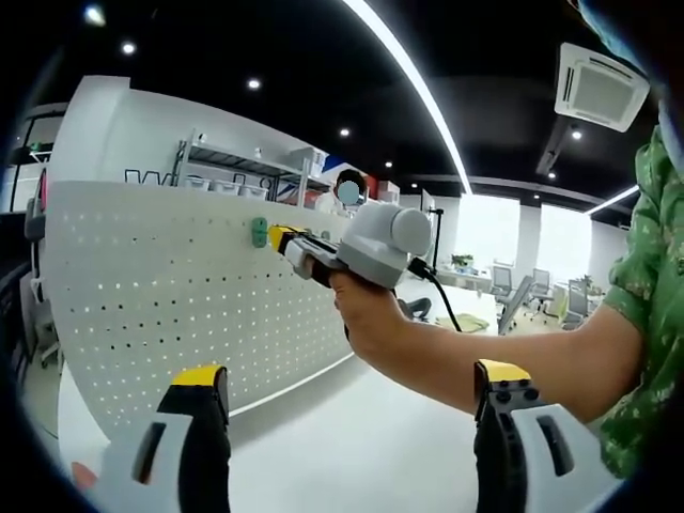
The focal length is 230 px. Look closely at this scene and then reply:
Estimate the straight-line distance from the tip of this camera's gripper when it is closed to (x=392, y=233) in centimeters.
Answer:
12.5

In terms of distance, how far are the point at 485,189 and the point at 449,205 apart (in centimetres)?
111.1

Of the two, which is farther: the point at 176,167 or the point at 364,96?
the point at 364,96

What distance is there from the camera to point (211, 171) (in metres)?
2.191

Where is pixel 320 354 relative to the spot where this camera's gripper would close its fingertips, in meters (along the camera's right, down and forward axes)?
(-0.061, 0.162, 0.364)

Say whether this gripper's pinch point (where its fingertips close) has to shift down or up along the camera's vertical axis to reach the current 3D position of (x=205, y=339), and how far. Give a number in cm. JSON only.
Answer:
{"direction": "down", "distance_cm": 6.0}

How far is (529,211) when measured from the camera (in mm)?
4407

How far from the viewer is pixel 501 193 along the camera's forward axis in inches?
184.44

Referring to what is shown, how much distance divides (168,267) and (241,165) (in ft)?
8.435

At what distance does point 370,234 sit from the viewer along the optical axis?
224 millimetres

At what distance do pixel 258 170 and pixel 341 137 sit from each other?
1.837 metres

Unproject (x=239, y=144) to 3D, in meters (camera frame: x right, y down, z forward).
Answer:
(-1.403, -1.523, 2.418)

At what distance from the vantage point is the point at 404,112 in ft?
8.672

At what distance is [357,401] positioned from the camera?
41.0cm

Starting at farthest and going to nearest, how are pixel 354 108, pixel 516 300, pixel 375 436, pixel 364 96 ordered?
pixel 354 108 → pixel 364 96 → pixel 516 300 → pixel 375 436

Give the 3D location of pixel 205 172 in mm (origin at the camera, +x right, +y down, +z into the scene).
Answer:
(-1678, -1055, 2139)

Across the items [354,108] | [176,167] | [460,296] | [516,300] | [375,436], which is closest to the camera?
[375,436]

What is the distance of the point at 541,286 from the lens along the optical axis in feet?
11.790

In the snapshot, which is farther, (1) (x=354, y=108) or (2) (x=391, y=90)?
(1) (x=354, y=108)

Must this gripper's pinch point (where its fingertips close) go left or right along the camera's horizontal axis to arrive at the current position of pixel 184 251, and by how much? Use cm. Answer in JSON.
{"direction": "left", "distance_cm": 20.0}

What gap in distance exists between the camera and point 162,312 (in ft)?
0.683

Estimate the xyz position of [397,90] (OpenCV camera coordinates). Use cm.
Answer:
(60.2, -209.5, 213.1)

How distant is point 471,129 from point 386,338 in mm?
3692

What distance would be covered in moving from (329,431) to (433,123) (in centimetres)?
366.7

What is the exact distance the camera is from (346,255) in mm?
232

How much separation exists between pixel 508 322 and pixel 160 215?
1271 mm

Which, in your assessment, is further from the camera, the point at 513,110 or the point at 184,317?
the point at 513,110
